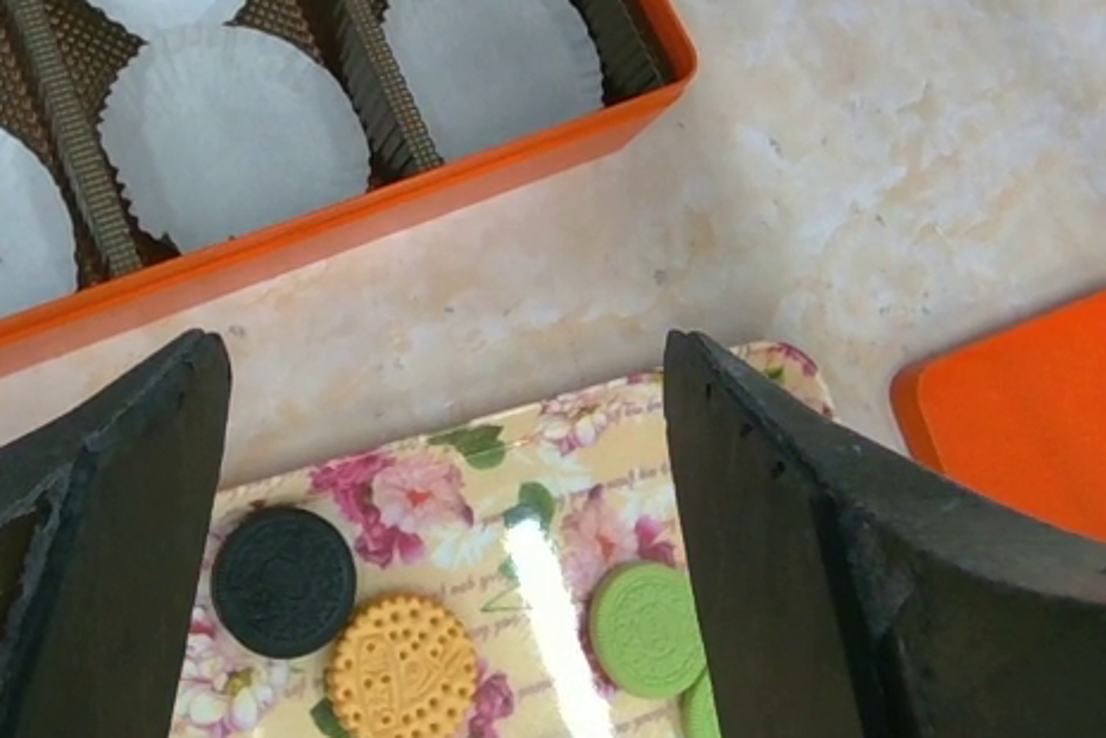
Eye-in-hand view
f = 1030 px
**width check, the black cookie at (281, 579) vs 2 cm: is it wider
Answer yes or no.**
Yes

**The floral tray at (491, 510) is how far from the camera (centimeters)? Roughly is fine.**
~36 cm

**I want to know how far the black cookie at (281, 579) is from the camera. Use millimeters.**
~326 mm

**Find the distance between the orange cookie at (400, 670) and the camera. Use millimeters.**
~327 mm

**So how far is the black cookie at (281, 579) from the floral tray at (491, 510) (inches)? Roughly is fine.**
~3 in

